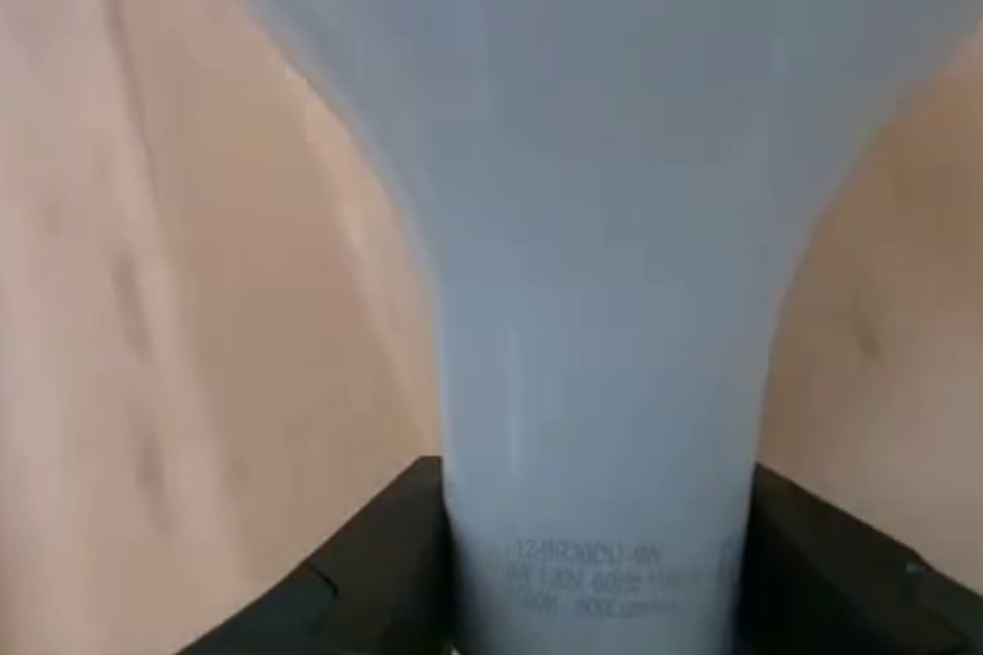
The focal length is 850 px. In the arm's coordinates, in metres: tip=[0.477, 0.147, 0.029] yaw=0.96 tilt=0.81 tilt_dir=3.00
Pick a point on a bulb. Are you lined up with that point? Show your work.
Bulb: at (593, 263)
Where the gripper would land if lowered vertically: (601, 496)
Error right in the image ≈ 0.016 m
Error up in the image ≈ 0.011 m
Image right, in the arm's axes = (cos(yaw), sin(yaw)) = (cos(0.96), sin(0.96)) = (0.574, 0.819)
Image up, in the arm's axes = (-sin(yaw), cos(yaw)) = (-0.819, 0.574)
Move = error right * image right + error up * image up = 0.016 * (0.574, 0.819) + 0.011 * (-0.819, 0.574) = (0.000, 0.019) m
Goal = tip + move = (0.477, 0.147) + (0.000, 0.019) = (0.477, 0.166) m
Length of the move = sqrt(0.000^2 + 0.019^2) = 0.019 m
Lined up (within 0.02 m)? 0.019 < 0.02, so yes
